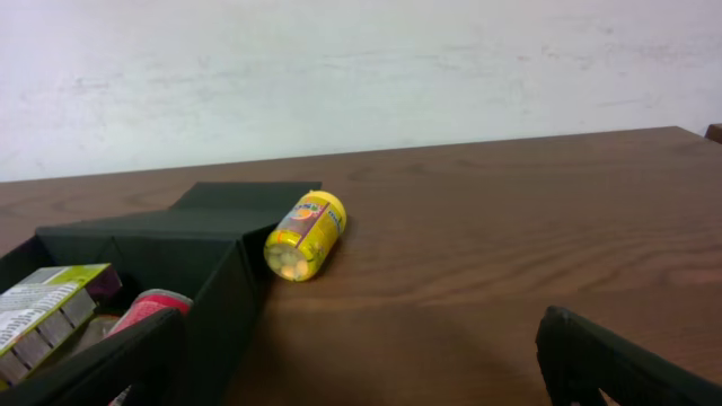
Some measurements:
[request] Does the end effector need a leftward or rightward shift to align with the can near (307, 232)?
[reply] Horizontally, the can near (307, 232) is offset from the gripper to the left.
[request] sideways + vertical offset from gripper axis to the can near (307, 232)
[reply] To line the gripper up with the can near (307, 232) in its own frame, it should move 4.8 centimeters left and 9.7 centimeters down.
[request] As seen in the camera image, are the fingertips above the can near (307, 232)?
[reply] No.
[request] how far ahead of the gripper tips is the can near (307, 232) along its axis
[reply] The forward offset of the can near (307, 232) from the gripper's fingertips along the approach axis is 22.7 centimeters.
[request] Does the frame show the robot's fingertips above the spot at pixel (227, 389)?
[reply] Yes.
